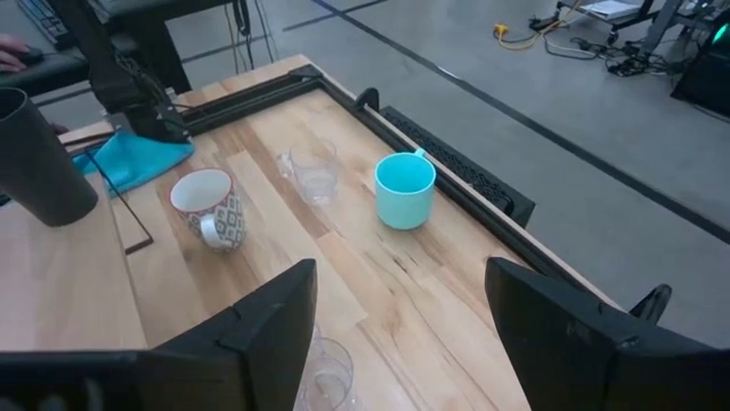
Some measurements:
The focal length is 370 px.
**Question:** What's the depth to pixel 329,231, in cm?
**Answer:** It's about 57.7 cm away.

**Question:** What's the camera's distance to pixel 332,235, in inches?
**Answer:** 22.4 in or so.

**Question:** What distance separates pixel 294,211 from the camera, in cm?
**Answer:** Looks like 60.5 cm.

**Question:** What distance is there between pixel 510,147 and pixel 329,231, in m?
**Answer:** Somewhere around 1.701 m.

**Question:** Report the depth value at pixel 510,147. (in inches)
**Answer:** Close to 79.1 in.

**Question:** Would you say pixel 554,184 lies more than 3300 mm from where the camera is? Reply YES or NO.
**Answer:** NO

